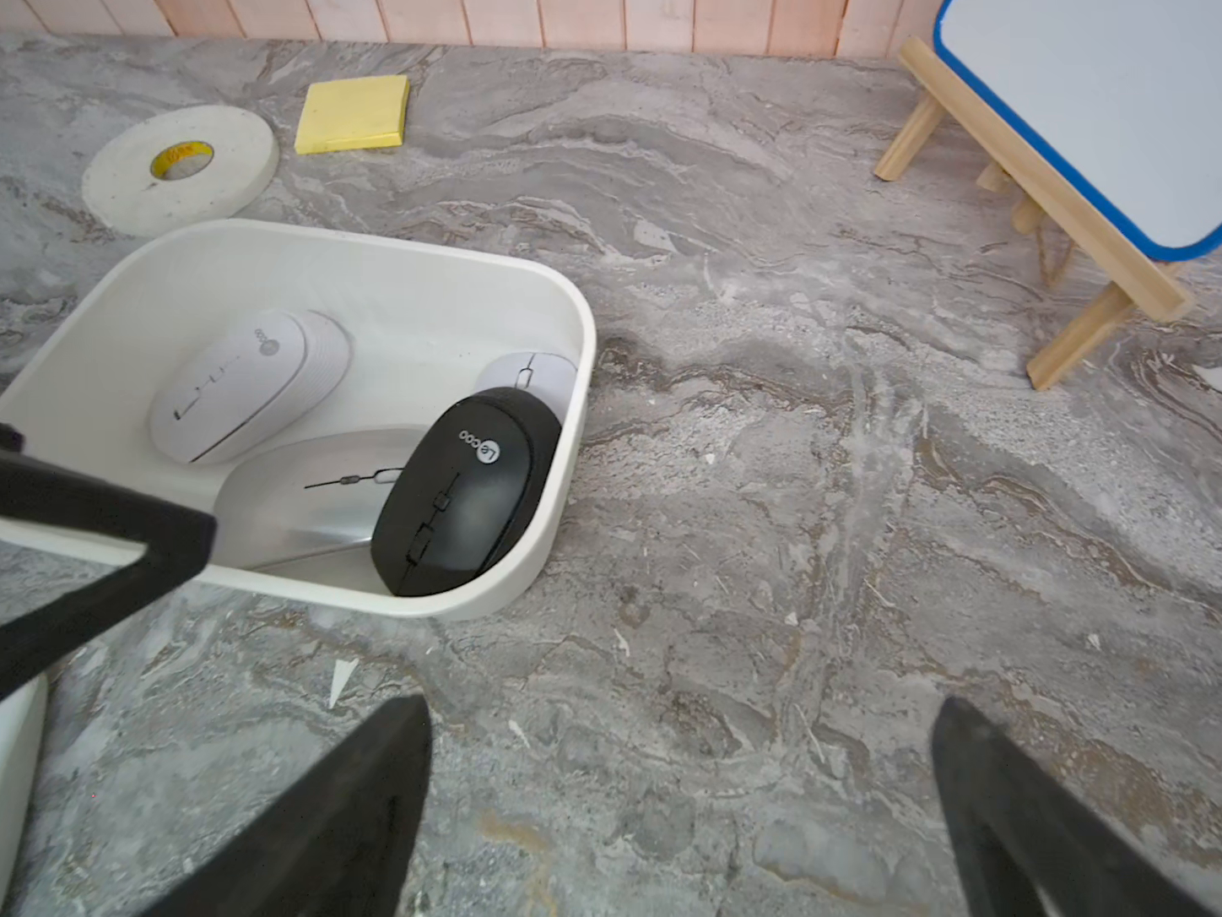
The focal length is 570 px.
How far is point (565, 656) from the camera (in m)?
0.260
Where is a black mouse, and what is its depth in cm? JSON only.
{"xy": [468, 489], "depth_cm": 24.2}
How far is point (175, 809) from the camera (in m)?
0.228
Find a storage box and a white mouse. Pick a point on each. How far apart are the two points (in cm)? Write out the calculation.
Storage box: at (435, 310), depth: about 32.4 cm
White mouse: at (277, 362), depth: about 31.7 cm
Gap in the image plane: about 8.9 cm
Depth gap = 32.4 - 31.7 = 0.7 cm
Total distance = sqrt(gap in the image plane^2 + depth gap^2) = sqrt(8.9^2 + 0.7^2) = 8.9 cm
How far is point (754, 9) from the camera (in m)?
0.496
